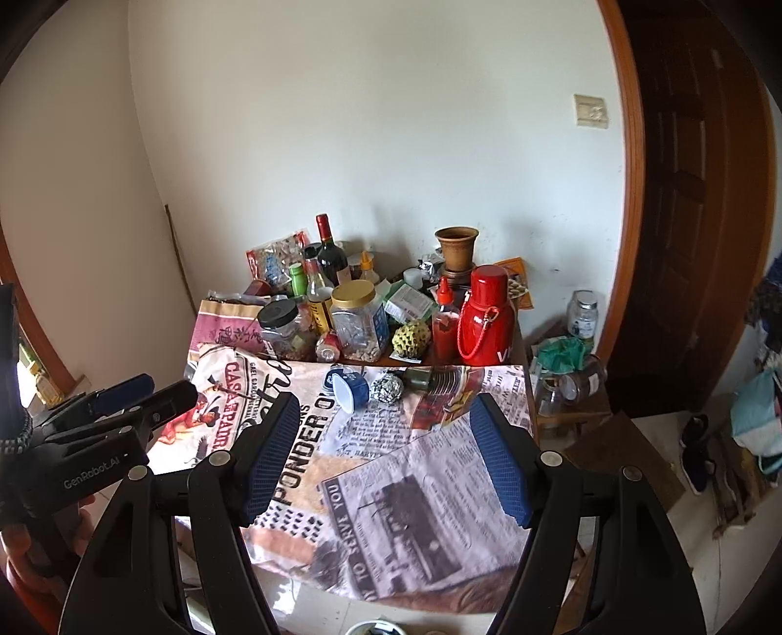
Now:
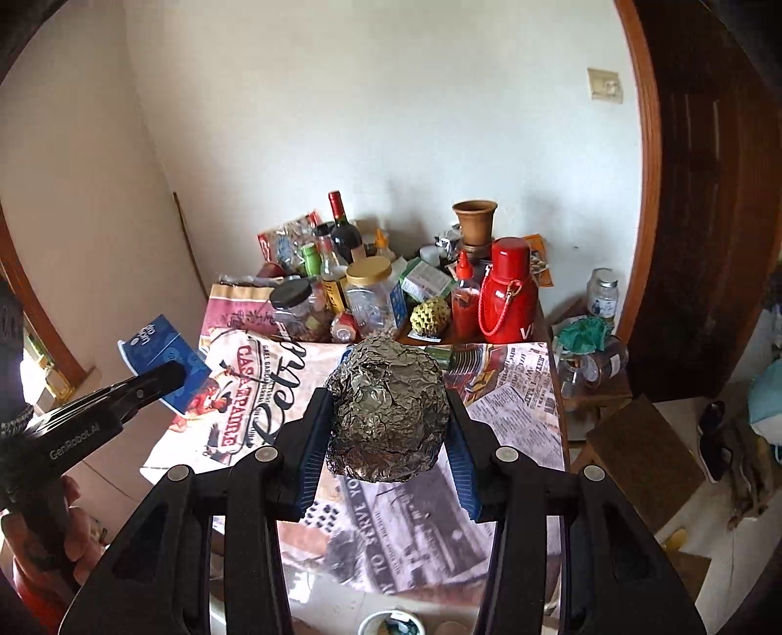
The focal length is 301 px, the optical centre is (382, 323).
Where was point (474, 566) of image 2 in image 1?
[450, 575]
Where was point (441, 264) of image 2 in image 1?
[424, 286]
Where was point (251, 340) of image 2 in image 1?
[239, 357]
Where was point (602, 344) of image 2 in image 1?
[580, 363]
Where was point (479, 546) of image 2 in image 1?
[455, 557]
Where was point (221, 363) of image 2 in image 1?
[209, 378]
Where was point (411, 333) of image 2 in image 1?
[392, 355]
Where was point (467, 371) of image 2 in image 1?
[445, 392]
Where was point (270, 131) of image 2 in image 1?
[262, 151]
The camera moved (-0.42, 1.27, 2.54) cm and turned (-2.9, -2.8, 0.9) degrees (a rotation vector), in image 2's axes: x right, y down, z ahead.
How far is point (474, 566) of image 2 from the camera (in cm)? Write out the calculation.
Match in image 1: (450, 575)
Lens distortion: too large to triangulate
Depth by eye ≈ 24.8 cm
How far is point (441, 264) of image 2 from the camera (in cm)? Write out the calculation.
Match in image 1: (424, 286)
Lens distortion: small
Without the rotation = (424, 286) rotated by (2.9, 2.8, -0.9) degrees = (439, 269)
Shift in y = 269 - 264 = 5 px, too small to triangulate
Depth by eye ≈ 72.7 cm
